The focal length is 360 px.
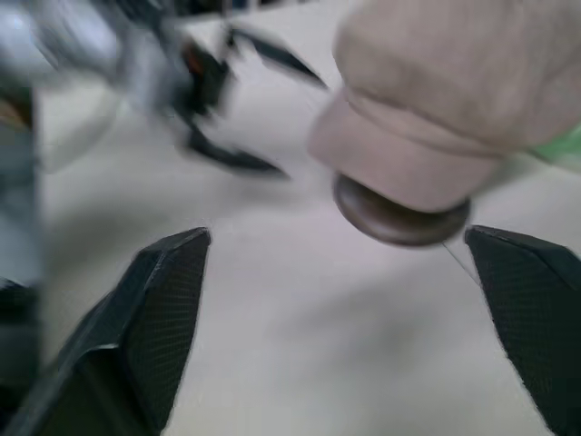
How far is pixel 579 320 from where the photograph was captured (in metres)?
0.062

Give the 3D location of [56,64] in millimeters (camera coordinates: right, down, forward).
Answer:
(-167, -112, 258)

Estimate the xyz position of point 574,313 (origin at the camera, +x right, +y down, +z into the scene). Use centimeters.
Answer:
(5.2, 1.7, 6.3)

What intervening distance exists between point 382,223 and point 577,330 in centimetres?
32.1

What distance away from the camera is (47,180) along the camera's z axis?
437 mm

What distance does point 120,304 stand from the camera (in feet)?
0.206

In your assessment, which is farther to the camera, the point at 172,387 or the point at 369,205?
the point at 369,205

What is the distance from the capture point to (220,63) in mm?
294

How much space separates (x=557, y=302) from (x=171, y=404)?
0.078 m

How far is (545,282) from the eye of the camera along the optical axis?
70 mm

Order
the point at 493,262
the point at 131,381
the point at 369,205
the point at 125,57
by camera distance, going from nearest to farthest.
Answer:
the point at 131,381
the point at 493,262
the point at 125,57
the point at 369,205

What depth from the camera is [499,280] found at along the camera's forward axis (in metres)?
0.087

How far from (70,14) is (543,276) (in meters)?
0.302

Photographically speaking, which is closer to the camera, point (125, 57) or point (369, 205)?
point (125, 57)

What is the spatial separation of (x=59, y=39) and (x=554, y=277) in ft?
1.015

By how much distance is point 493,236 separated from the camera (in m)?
0.090

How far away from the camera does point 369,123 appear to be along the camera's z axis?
318 mm

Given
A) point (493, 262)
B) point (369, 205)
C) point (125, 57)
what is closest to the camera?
point (493, 262)

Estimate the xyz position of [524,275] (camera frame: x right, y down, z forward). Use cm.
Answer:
(5.2, 1.3, 7.7)

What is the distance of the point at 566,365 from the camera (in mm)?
67

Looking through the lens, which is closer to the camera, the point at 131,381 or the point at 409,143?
the point at 131,381
